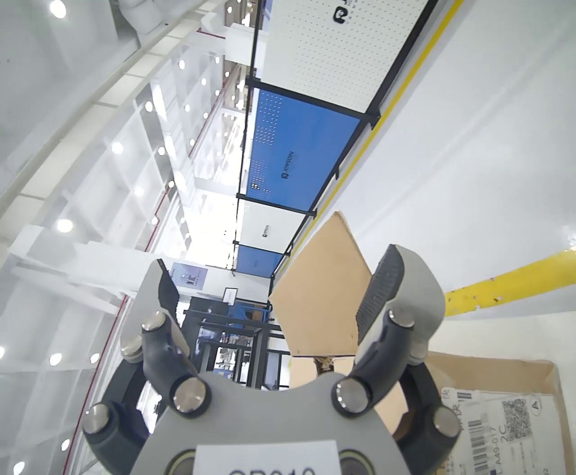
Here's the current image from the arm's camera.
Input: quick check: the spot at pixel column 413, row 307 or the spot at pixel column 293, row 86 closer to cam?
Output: spot at pixel column 413, row 307
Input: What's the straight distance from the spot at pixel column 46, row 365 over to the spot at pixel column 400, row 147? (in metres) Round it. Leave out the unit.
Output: 6.4
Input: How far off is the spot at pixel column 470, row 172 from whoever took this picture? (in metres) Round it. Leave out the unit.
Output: 0.9
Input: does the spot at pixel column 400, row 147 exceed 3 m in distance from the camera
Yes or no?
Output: no
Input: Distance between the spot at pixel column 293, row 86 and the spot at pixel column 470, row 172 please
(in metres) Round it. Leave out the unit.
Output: 1.5
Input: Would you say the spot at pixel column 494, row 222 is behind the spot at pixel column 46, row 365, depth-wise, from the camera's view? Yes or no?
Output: no
